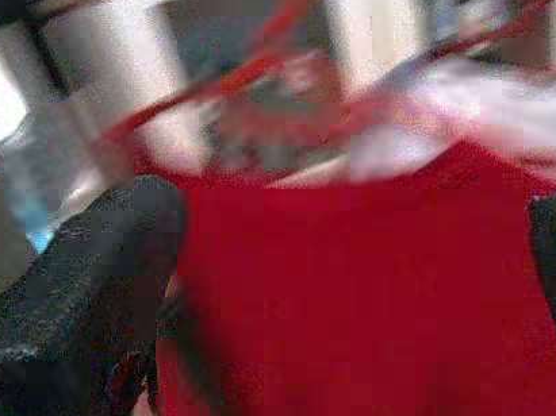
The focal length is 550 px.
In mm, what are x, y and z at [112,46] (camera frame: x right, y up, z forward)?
(-209, 206, 701)

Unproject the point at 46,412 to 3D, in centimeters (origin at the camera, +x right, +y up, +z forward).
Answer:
(-2.5, -2.2, 6.4)

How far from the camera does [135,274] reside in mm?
78

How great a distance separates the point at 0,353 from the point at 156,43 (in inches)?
27.99

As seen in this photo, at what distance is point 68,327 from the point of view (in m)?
0.06

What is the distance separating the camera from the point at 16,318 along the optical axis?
6.5 cm

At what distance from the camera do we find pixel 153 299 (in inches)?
3.37

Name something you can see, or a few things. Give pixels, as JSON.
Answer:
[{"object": "thin red hanger", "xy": [240, 79]}, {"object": "hanging red cloth garment", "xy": [387, 318]}]

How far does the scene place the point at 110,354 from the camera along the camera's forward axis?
0.234 ft

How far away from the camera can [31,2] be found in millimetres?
185

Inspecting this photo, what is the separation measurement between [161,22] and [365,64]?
296mm

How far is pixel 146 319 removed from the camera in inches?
3.29

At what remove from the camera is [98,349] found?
6.9 cm
